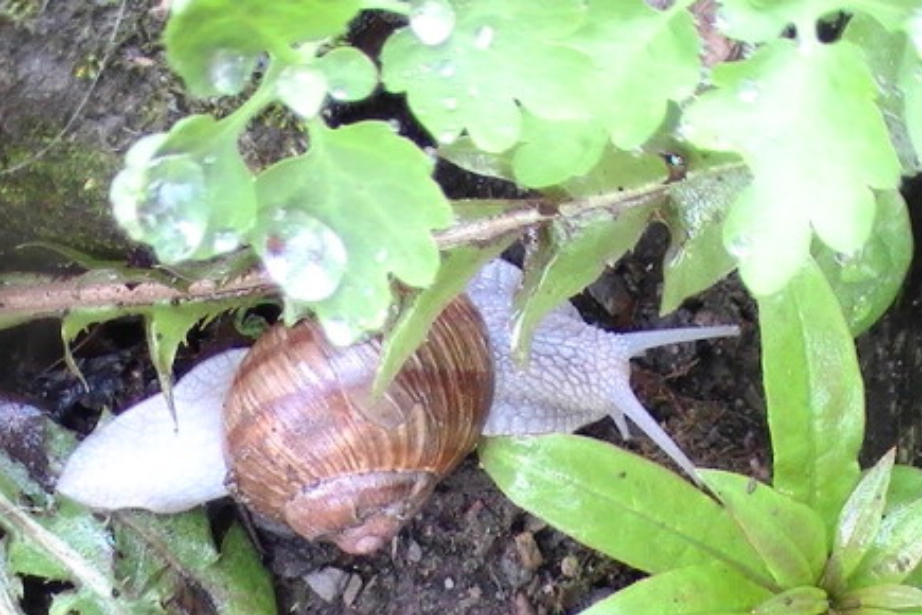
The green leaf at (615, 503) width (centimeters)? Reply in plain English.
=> The true width of the green leaf at (615, 503) is 1.3 cm.
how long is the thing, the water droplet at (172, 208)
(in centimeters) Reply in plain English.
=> End to end, the water droplet at (172, 208) spans about 1.1 cm.
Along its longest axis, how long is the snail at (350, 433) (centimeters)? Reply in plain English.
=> The physical length of the snail at (350, 433) comes to roughly 9.7 cm.
